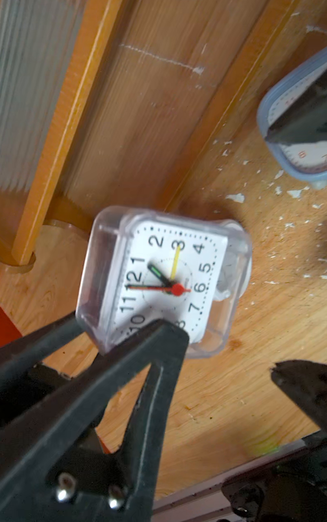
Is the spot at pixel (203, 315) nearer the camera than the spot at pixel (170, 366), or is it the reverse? spot at pixel (170, 366)
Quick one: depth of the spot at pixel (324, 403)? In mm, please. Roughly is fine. 78
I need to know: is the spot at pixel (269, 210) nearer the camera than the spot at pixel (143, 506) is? no
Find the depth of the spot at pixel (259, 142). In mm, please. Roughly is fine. 292
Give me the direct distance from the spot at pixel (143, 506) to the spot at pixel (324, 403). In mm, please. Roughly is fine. 75
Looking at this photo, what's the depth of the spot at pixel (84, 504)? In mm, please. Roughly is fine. 93
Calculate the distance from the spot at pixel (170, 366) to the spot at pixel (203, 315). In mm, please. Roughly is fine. 34
